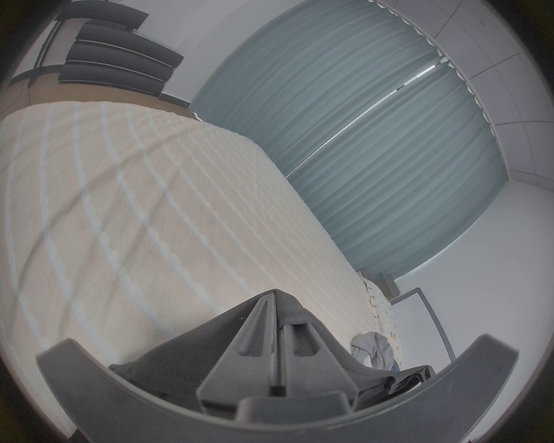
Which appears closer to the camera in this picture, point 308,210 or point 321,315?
point 321,315

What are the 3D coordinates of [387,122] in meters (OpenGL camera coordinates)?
(1.008, 0.899, -1.003)

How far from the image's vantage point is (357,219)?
1.364m

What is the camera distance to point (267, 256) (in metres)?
0.394

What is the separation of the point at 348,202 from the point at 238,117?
4.804 ft

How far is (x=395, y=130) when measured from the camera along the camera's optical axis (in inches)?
39.42

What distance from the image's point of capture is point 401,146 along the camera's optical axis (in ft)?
3.371

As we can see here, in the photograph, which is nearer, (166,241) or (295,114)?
(166,241)

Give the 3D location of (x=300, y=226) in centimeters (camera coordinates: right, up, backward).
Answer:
(11.8, -2.7, -73.8)

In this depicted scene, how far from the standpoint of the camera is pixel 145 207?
0.205 meters

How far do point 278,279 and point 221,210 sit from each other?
0.227 meters

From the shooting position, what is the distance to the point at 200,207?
12.21 inches

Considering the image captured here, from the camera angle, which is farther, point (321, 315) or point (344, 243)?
point (344, 243)

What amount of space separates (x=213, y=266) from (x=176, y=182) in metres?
0.205

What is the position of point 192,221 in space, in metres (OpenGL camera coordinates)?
(-0.166, -0.001, -0.272)

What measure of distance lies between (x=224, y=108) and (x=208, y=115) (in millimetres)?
247

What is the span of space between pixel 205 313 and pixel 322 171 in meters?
1.405

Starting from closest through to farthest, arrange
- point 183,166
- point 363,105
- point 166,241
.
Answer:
point 166,241 < point 183,166 < point 363,105

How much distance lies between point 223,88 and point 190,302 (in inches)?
82.16

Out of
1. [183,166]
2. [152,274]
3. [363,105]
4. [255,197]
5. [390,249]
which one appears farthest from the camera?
[390,249]

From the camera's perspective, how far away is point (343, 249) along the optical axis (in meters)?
1.496

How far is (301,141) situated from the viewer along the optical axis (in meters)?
1.308

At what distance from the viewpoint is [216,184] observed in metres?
0.402
